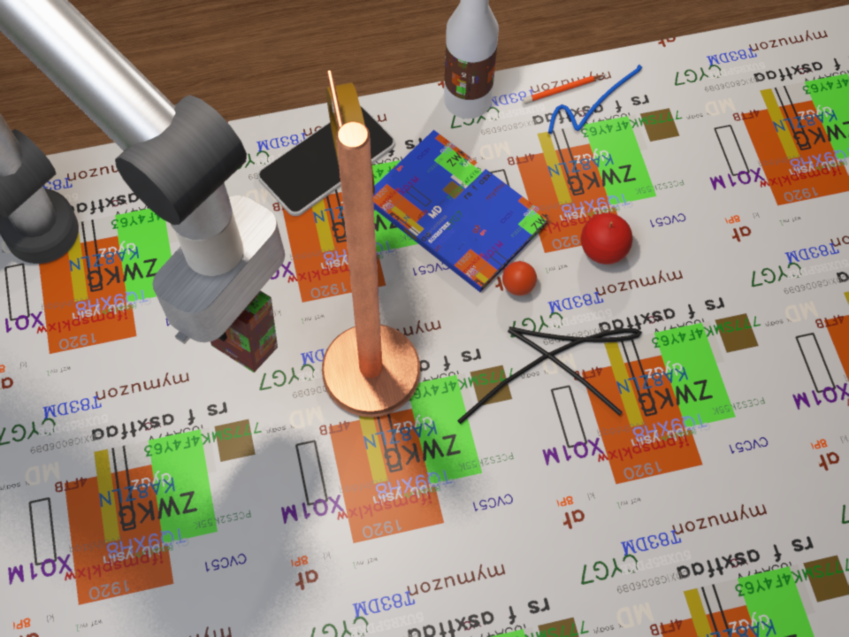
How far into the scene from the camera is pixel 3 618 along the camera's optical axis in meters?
1.29

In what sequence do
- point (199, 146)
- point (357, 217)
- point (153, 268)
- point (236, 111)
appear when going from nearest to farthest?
point (199, 146) < point (357, 217) < point (153, 268) < point (236, 111)

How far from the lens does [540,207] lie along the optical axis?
1.50m

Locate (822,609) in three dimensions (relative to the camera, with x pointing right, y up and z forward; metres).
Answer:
(0.412, -0.301, 1.302)

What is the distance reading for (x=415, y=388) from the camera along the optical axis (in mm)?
1391

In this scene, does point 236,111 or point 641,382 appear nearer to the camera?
point 641,382

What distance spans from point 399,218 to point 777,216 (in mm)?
451

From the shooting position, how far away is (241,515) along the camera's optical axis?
1339 millimetres

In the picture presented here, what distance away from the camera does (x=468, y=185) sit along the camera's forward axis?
1.50m

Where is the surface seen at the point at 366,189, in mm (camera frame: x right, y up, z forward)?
(-48, 106, 1032)

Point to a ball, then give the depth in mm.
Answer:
(519, 278), 1419 mm

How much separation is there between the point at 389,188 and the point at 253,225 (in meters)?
0.46

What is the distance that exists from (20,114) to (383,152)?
3.384 feet

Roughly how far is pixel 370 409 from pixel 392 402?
0.083 ft

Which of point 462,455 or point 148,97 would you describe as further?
point 462,455

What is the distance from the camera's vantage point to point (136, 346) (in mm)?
1421

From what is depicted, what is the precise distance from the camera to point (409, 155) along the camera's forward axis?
59.63 inches

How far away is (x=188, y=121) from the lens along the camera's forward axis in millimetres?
903
